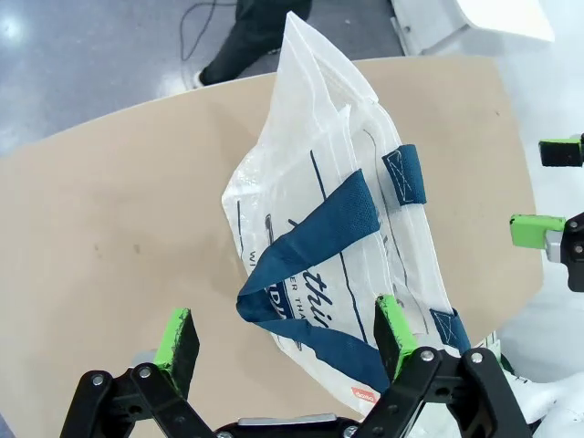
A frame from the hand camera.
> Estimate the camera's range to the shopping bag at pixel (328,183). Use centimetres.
21.4 cm, roughly.
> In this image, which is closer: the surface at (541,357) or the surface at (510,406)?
Closer: the surface at (510,406)
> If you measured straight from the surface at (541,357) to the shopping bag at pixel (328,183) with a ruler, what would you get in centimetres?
About 139.9 cm, straight-line.
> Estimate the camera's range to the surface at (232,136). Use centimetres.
44.5 cm, roughly.
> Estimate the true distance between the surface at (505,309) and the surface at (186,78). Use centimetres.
Estimated: 137.4 cm.
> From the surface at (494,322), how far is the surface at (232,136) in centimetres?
Estimated: 63.2 cm.
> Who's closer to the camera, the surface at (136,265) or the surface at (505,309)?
Closer: the surface at (136,265)
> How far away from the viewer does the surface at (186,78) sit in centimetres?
That's 125.1 cm.
